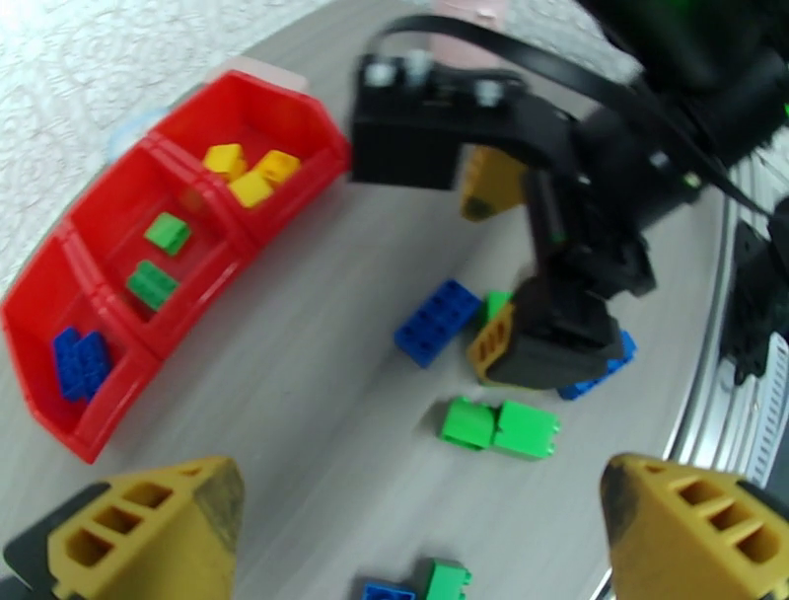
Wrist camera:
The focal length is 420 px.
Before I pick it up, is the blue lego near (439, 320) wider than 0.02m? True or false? true
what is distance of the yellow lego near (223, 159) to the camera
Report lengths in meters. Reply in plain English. The yellow lego near (223, 159) sits 0.352m from the camera.
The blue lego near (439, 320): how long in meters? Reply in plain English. At its longest, the blue lego near (439, 320) measures roughly 0.066m.
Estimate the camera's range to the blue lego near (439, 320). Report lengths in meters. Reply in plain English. From where the picture was taken, the blue lego near (439, 320) is about 0.298m away.
